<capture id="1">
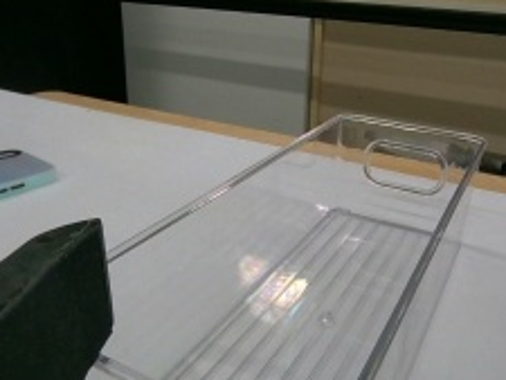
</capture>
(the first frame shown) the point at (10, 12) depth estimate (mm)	1474
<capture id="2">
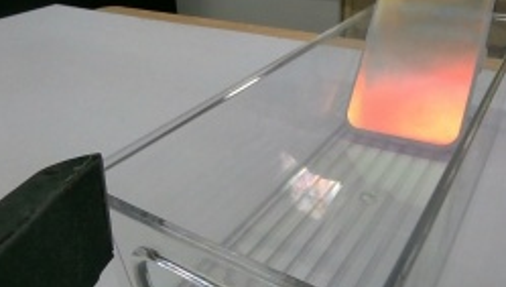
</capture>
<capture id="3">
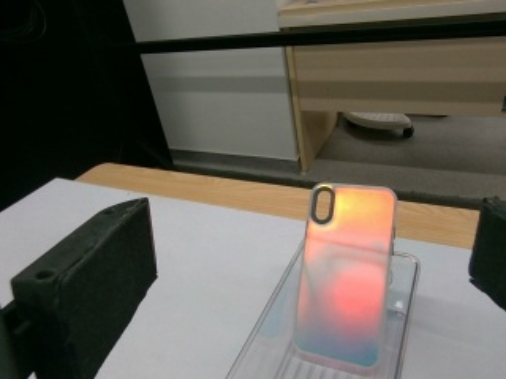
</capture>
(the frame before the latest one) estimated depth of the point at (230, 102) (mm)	191
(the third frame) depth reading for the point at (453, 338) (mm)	275
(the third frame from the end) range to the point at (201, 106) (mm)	1784
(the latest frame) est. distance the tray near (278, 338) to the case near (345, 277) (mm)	87
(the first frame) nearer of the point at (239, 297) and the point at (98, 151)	point at (239, 297)
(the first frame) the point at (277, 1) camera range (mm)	1191
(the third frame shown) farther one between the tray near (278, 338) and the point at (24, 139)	point at (24, 139)
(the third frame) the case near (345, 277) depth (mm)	275
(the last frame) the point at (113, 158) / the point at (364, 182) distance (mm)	1180
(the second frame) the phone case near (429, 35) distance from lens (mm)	275
